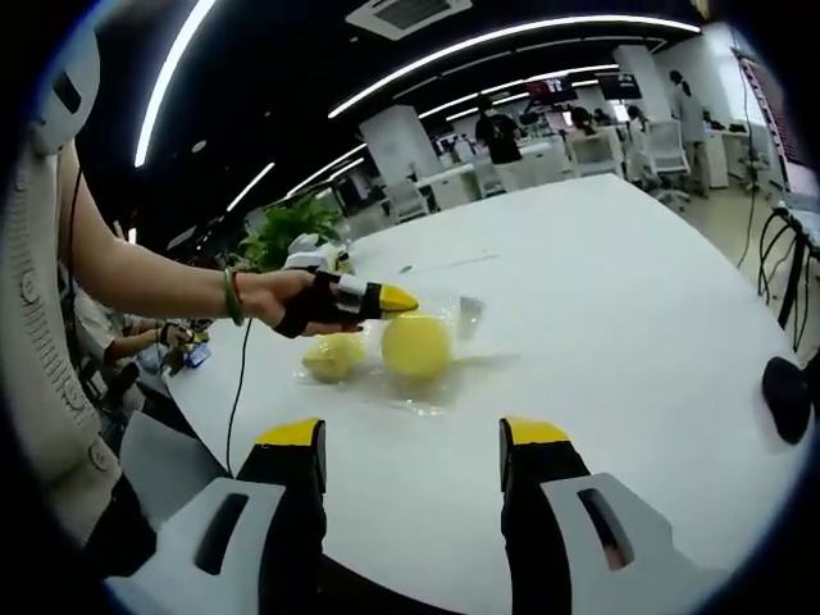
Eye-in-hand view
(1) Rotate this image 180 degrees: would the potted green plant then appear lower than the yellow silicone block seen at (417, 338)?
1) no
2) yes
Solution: 2)
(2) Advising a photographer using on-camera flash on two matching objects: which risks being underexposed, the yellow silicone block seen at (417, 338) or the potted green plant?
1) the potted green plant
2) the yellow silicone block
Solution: 1)
